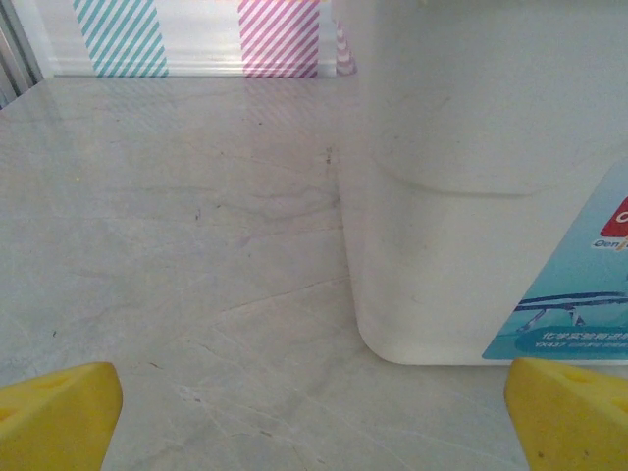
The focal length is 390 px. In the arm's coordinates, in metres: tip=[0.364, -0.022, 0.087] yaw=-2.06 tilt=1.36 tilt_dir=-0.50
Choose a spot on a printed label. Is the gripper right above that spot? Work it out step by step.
Printed label: at (570, 316)
Where the gripper would land: below the picture
Gap right in the picture ≈ 0.093 m
Gap up in the picture ≈ 0.037 m
Picture right, in the arm's axes = (cos(yaw), sin(yaw)) = (cos(-2.06), sin(-2.06)) = (-0.470, -0.883)
Picture up, in the arm's axes = (-sin(yaw), cos(yaw)) = (0.883, -0.470)
Move = gap right × picture right + gap up × picture up = 0.093 × (-0.470, -0.883) + 0.037 × (0.883, -0.470) = (-0.011, -0.100) m
Target = tip + move = (0.364, -0.022) + (-0.011, -0.100) = (0.353, -0.122) m
Length of the move = √((-0.011)² + (-0.100)²) = 0.101 m
Lined up (within 0.02 m)? 0.101 ≥ 0.02, so no
